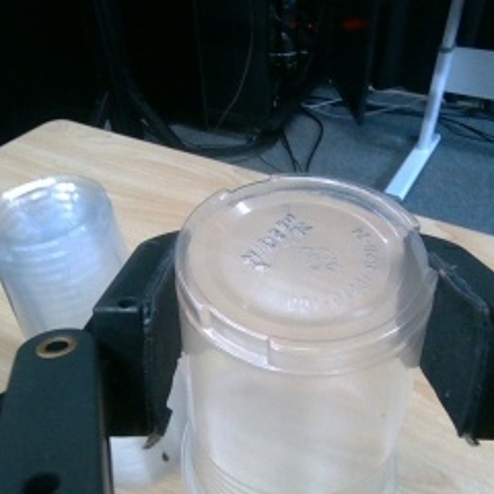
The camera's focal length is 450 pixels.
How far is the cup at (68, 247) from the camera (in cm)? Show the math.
Actual span ≈ 4.8 cm
Endpoints: (0, 279), (116, 225)
Span in pixels = √((116 − 0)² + (279 − 225)²) = 128 px
Depth = focal length × actual span / span in pixels = 450 × 4.8 / 128 = 16.9 cm
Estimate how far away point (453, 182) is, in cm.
155.7
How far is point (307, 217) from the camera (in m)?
0.098
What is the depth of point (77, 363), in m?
0.065
